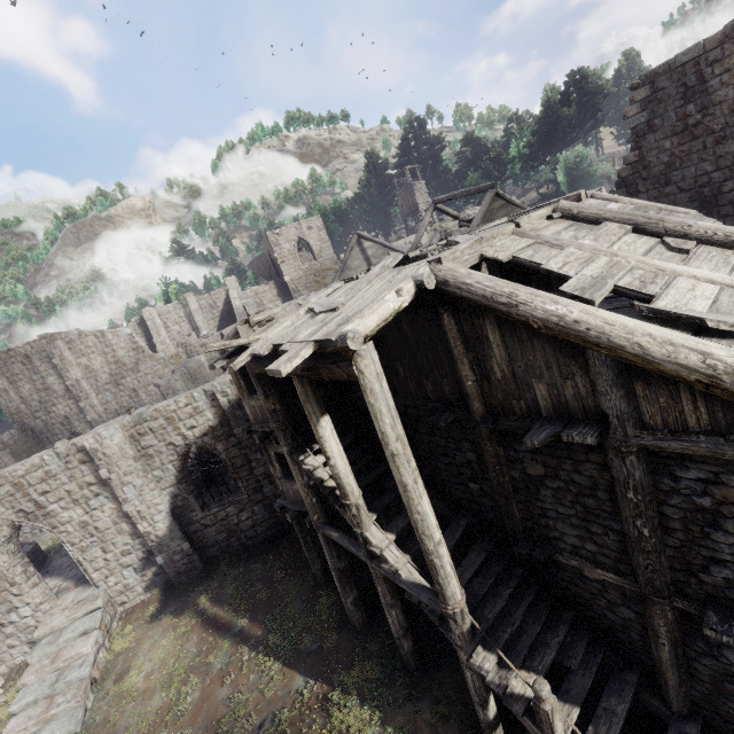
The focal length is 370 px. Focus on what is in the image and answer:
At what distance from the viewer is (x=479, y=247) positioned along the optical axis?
7.10 m

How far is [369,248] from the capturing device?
3325 centimetres

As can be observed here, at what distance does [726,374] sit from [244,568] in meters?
17.0

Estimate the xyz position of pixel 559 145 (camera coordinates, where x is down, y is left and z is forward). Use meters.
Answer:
(-32.07, -27.76, 53.03)

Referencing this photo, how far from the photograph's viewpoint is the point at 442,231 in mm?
43688

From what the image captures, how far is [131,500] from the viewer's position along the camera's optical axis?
14484 mm

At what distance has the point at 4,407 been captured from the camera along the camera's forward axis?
29.7 m

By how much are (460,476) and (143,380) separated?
3232cm

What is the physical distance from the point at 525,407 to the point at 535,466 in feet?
3.99

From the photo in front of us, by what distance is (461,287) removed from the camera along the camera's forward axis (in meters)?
6.18

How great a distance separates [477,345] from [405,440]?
218 centimetres

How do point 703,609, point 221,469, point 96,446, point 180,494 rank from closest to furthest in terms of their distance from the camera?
point 703,609 → point 96,446 → point 180,494 → point 221,469

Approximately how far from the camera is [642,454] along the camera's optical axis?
5266 millimetres

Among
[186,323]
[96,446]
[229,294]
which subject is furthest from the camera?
[186,323]

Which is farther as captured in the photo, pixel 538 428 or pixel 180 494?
pixel 180 494

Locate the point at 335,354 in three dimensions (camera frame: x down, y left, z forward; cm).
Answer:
(-20, 52, 609)

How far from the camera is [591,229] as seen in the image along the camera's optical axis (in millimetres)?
8117

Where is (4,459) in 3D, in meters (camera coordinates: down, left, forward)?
(6.56, 25.79, 26.08)

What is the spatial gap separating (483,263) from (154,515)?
15.6 metres

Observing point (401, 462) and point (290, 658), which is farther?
point (290, 658)

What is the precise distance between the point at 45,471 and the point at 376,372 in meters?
15.2

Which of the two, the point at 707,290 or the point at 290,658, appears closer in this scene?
the point at 707,290

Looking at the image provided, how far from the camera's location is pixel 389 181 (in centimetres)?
6197
